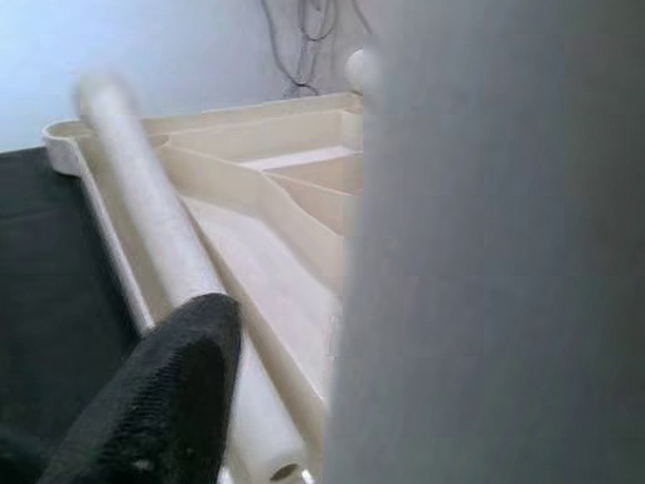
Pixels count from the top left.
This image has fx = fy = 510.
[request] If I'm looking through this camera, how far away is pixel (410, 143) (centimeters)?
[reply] 5.3 cm.
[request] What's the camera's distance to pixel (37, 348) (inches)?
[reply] 10.2 in.
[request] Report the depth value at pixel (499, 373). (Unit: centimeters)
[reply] 6.0 cm.
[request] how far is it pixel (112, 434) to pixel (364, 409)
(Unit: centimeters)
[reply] 3.3 cm.
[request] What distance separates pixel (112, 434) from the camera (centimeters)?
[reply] 6.2 cm.
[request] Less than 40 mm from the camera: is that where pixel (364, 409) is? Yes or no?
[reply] No.
